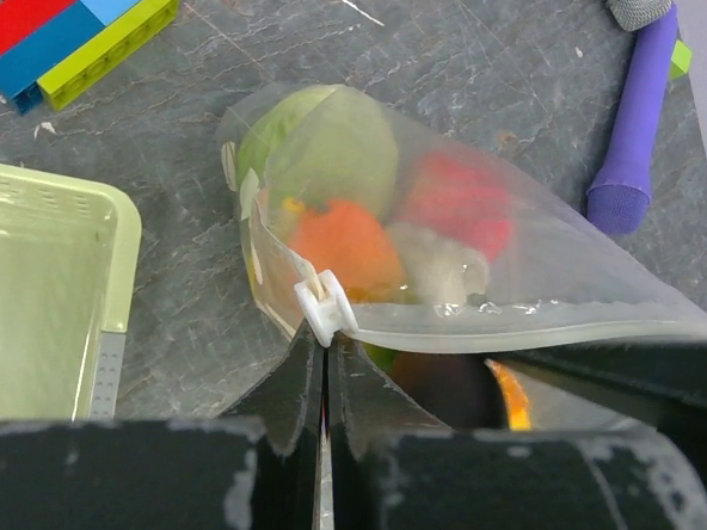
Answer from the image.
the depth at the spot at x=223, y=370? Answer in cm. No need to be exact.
33 cm
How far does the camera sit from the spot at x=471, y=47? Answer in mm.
419 mm
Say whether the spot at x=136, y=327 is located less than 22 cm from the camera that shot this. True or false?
false
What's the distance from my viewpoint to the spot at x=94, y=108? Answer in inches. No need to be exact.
12 in
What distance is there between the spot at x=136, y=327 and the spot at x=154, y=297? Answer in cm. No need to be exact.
2 cm
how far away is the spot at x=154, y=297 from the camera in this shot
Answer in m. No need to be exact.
0.31 m
